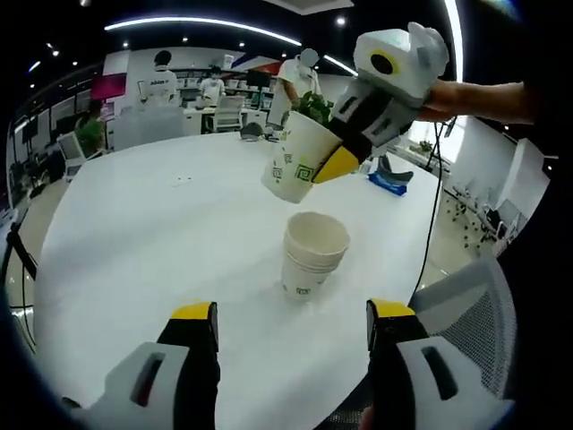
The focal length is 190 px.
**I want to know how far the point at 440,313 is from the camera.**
8.5 in

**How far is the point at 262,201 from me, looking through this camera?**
18.2 in

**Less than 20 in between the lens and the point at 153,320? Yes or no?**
Yes

